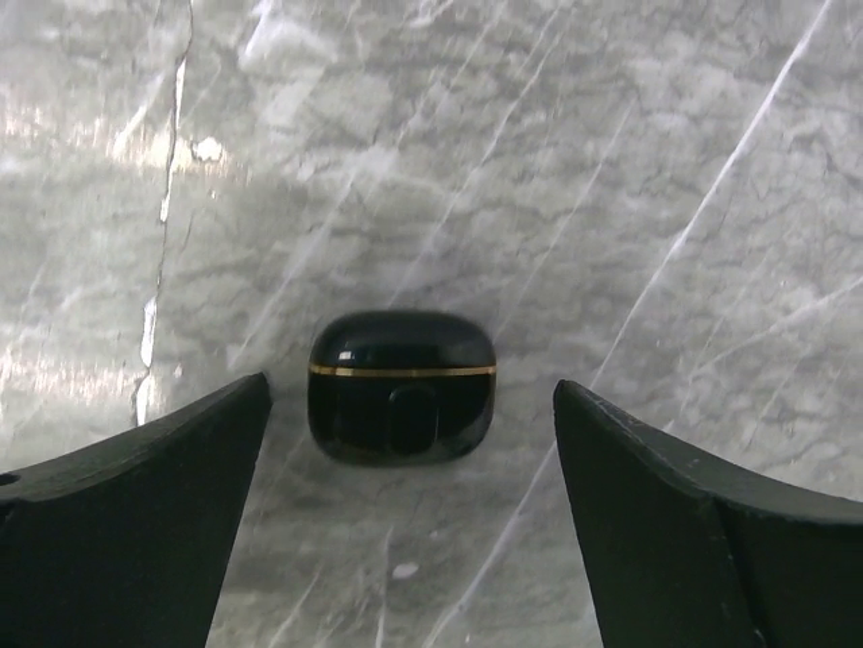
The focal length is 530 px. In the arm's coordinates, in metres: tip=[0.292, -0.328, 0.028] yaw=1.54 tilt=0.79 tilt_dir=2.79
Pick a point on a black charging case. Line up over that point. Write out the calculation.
Black charging case: at (399, 378)
Going straight down, the gripper lands at: (408, 390)
Offset right in the image: about -0.003 m
Offset up in the image: about 0.005 m
Image right, in the arm's axes = (cos(yaw), sin(yaw)) = (cos(1.54), sin(1.54)) = (0.031, 1.000)
Image up, in the arm's axes = (-sin(yaw), cos(yaw)) = (-1.000, 0.031)
Move = offset right * image right + offset up * image up = -0.003 * (0.031, 1.000) + 0.005 * (-1.000, 0.031) = (-0.005, -0.003) m
Target = tip + move = (0.292, -0.328) + (-0.005, -0.003) = (0.287, -0.331) m
Distance to move = sqrt((-0.005)^2 + (-0.003)^2) = 0.006 m
Lined up before the move (within 0.02 m)? 0.006 < 0.02, so yes
